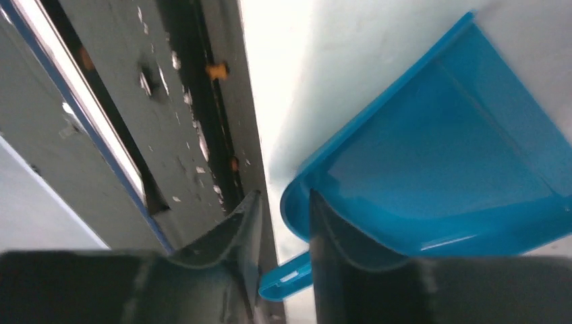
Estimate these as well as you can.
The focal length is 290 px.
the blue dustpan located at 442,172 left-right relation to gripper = right
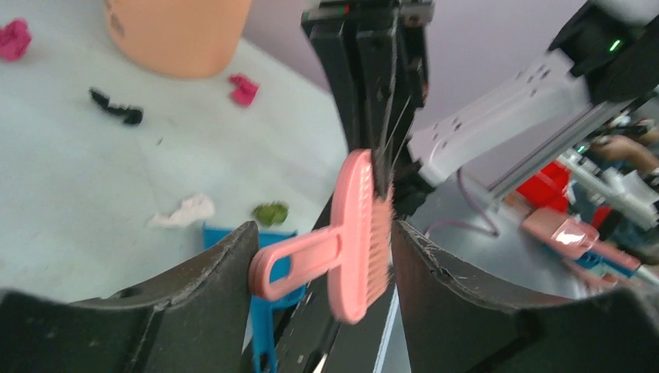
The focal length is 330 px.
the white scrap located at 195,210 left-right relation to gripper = left
